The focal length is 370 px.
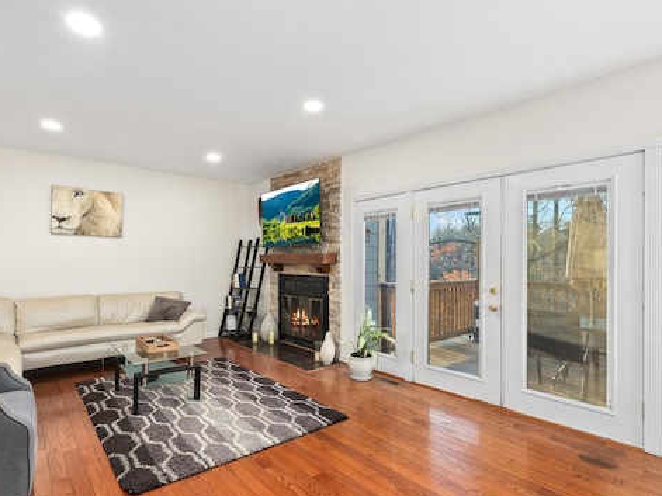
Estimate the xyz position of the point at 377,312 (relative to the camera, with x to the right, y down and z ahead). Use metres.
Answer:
(0.53, 0.77, 4.31)

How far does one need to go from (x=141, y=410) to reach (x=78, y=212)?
10.2 ft

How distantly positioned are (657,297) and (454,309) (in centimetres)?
146

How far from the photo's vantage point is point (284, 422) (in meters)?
2.77

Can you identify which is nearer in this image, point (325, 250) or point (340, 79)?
point (340, 79)

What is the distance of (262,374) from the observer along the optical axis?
3.94 meters

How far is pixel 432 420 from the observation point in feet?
9.59

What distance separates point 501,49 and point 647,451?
9.14 ft

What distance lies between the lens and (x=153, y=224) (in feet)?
17.5

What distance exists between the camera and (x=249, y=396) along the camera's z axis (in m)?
3.25

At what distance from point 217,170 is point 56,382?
3356 mm

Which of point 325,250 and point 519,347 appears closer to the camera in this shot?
point 519,347

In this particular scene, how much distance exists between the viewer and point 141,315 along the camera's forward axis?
15.7ft

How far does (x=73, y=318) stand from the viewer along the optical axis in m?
4.23

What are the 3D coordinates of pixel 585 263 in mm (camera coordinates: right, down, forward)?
(1886, 125, 2866)

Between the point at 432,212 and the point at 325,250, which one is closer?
the point at 432,212

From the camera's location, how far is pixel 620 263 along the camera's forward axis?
8.87 ft

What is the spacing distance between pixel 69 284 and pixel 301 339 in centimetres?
320

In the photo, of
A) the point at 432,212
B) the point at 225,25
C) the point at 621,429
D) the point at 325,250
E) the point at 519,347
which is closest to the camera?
the point at 225,25

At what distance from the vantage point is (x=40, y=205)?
14.4 ft

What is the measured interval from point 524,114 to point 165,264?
4915 millimetres

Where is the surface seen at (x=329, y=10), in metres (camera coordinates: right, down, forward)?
(-0.02, -1.26, 2.01)

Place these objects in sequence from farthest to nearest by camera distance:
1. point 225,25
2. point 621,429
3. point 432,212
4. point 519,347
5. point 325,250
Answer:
point 325,250 → point 432,212 → point 519,347 → point 621,429 → point 225,25
